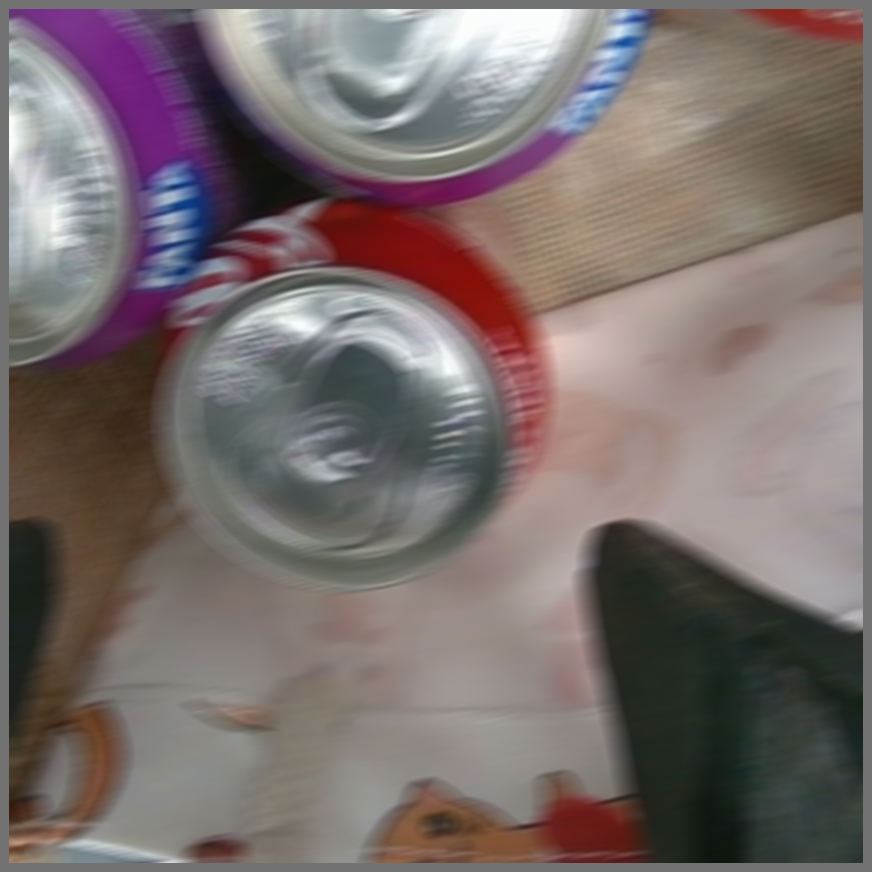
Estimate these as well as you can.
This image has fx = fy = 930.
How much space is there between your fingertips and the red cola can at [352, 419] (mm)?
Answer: 21 millimetres
